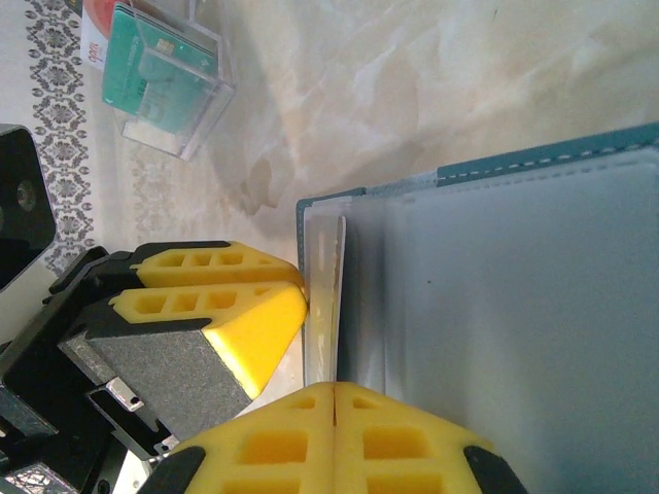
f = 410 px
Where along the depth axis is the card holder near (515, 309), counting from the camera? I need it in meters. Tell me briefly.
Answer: Its depth is about 0.092 m.
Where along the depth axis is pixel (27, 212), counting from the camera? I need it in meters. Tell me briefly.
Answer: Its depth is about 0.137 m.
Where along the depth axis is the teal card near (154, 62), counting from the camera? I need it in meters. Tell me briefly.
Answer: Its depth is about 0.229 m.
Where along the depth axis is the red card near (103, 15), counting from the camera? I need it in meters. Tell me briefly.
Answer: Its depth is about 0.234 m.
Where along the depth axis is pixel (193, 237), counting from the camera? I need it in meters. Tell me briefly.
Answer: Its depth is about 0.317 m.
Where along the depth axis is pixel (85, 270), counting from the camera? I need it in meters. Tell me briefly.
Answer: Its depth is about 0.168 m.
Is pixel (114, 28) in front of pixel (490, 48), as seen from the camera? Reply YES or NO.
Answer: NO
